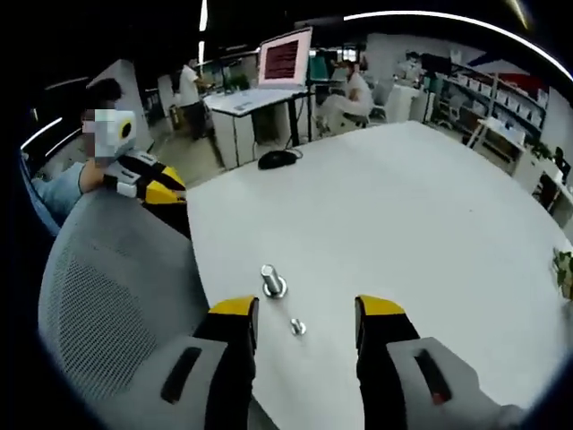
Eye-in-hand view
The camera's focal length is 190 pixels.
[request] What is the depth value of the spot at x=170, y=93?
Options: 2.8 feet | 6.6 feet | 4.3 feet | 10.1 feet
[reply] 10.1 feet
[request] Report the point-to-point distance between the spot at x=383, y=64 and the spot at x=199, y=138.
Options: 30.9 feet | 16.0 feet | 8.3 feet
[reply] 16.0 feet
[request] How far from the camera would you say the spot at x=356, y=77 is?
Options: 12.1 feet | 5.8 feet
[reply] 5.8 feet
[request] Say the depth of the spot at x=199, y=138.
Options: 6.7 feet | 10.3 feet | 4.4 feet | 2.8 feet
[reply] 10.3 feet
[request] Give me the range from the camera to the spot at x=314, y=223.
Options: 1.2 feet | 0.9 feet
[reply] 1.2 feet
[request] What distance separates the spot at x=383, y=64 from the camera?
Options: 22.2 feet | 11.3 feet | 8.1 feet | 15.8 feet
[reply] 11.3 feet
[request] Give the depth of the spot at x=360, y=116 relative to the camera.
Options: 3.1 feet | 6.7 feet | 1.4 feet
[reply] 6.7 feet
